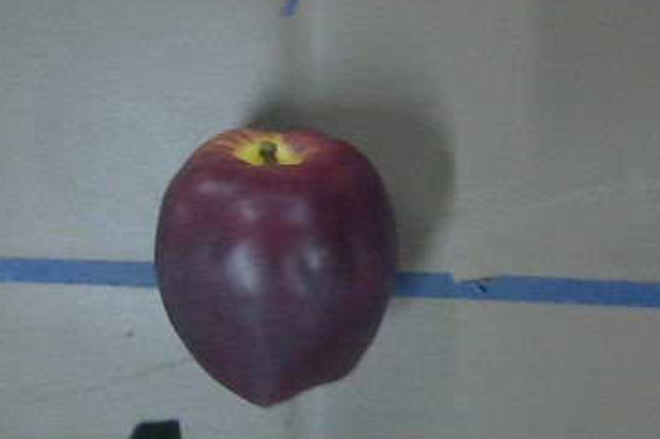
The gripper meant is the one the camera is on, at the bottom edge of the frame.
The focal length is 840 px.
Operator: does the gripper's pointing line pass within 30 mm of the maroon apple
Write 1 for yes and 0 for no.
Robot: 0
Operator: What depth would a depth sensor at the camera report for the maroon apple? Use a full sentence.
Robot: The maroon apple lies at roughly 251 mm from the camera.
